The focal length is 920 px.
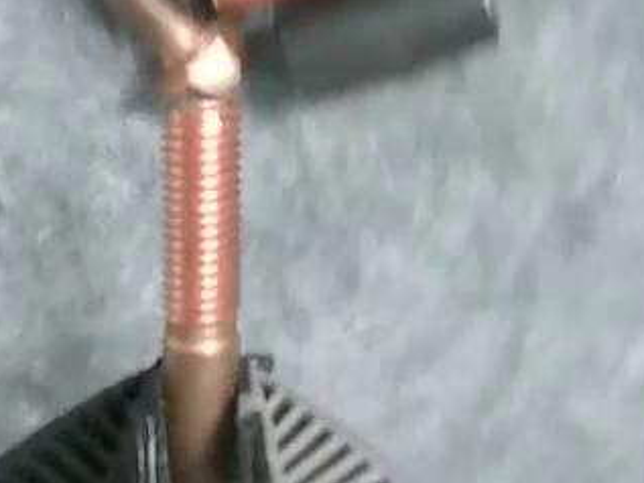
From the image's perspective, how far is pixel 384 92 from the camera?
0.17 metres

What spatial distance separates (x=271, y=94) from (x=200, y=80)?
0.061ft

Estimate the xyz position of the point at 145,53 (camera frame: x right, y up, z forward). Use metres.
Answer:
(-0.032, 0.034, 0.164)

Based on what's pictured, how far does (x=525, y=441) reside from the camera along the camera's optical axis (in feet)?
0.63

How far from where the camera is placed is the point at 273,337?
185 mm

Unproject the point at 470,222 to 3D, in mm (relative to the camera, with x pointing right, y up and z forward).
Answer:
(27, 4, 174)

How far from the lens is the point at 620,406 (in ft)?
0.61

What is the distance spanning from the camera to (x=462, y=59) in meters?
0.16

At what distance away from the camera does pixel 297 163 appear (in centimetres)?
17.1

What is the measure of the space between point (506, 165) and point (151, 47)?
0.07 meters

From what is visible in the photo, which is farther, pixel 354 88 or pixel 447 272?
pixel 447 272

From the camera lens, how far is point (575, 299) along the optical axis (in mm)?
179

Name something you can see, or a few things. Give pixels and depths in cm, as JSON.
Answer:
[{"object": "bolt", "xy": [202, 244], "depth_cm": 12.1}]

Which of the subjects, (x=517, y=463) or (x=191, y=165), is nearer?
(x=191, y=165)

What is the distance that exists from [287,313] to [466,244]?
3.7 centimetres

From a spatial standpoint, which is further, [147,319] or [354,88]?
[147,319]

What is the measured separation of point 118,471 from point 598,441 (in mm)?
117

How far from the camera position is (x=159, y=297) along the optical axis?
0.599 feet
